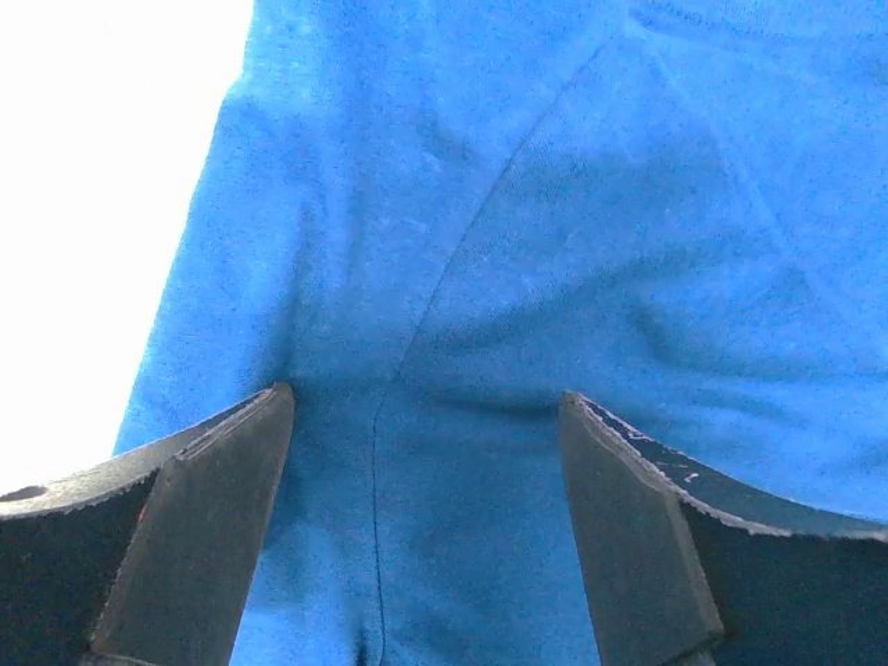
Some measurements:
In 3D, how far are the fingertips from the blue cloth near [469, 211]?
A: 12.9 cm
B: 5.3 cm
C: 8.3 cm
B
